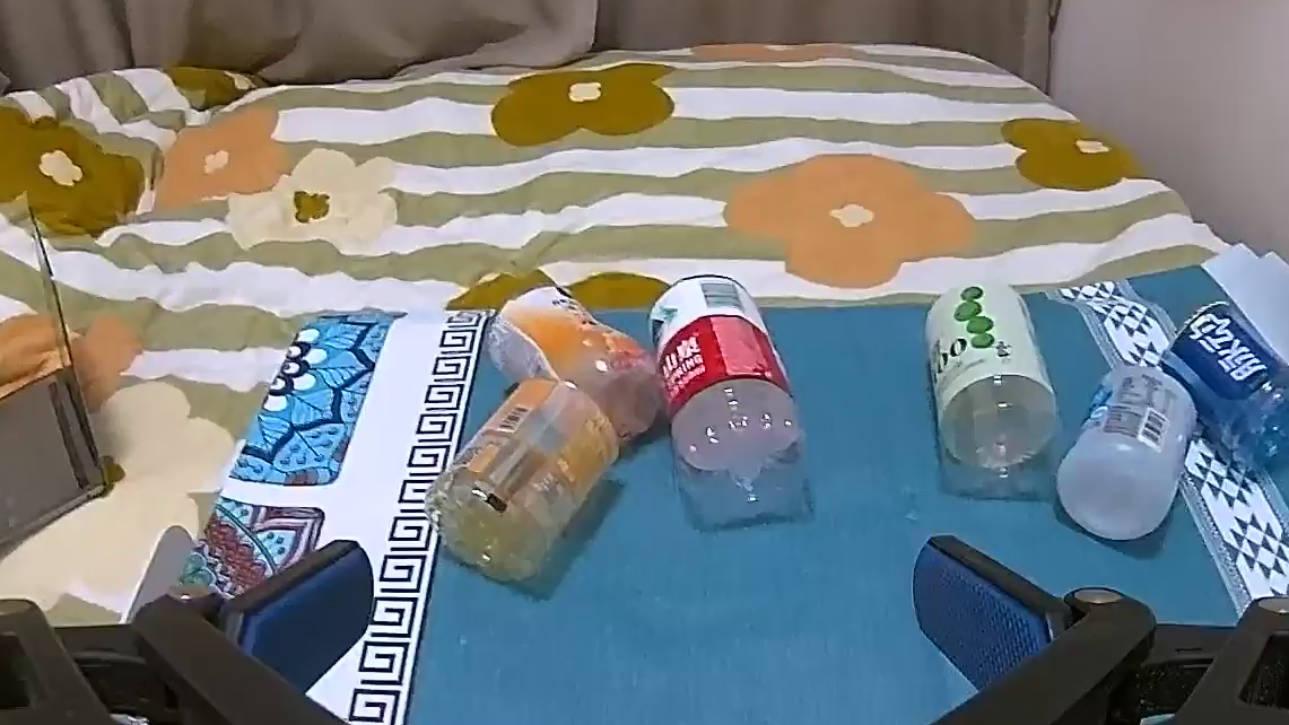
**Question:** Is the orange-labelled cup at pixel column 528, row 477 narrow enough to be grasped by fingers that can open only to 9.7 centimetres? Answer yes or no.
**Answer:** yes

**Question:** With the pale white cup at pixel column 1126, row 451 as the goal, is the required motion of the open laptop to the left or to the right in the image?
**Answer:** right

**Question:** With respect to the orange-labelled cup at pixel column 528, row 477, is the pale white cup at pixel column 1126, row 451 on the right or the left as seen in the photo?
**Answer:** right

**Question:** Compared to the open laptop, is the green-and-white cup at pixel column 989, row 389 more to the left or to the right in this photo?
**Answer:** right

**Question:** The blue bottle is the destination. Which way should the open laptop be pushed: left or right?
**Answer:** right

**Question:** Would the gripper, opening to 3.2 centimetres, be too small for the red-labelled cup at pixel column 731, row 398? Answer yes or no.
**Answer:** yes

